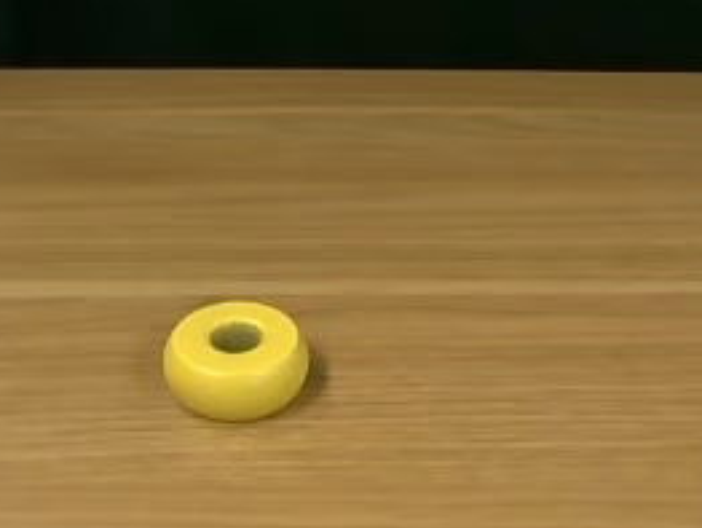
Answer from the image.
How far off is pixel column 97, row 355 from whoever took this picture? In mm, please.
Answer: 377 mm.
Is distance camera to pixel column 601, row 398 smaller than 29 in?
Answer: Yep.
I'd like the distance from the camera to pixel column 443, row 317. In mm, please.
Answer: 401 mm.
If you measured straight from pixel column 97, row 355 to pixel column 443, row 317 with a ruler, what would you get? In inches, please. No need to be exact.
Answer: 5 in.
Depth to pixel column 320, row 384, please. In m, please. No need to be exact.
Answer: 0.36 m.
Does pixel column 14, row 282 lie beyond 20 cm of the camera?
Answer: Yep.
